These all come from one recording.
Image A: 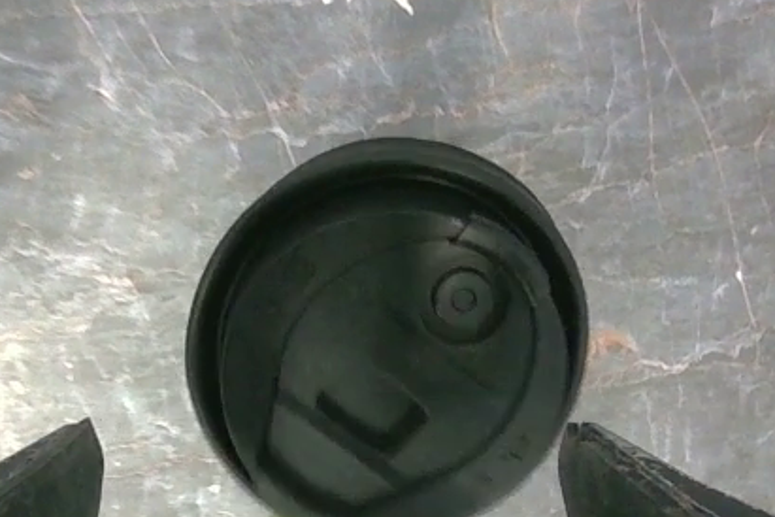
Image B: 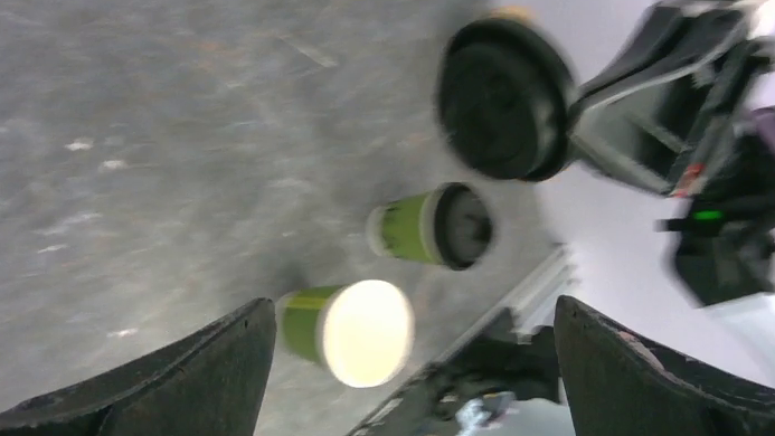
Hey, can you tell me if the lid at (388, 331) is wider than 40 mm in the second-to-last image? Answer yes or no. Yes.
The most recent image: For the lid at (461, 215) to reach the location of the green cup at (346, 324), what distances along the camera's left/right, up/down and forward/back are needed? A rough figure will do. Left 99 mm, down 92 mm and back 88 mm.
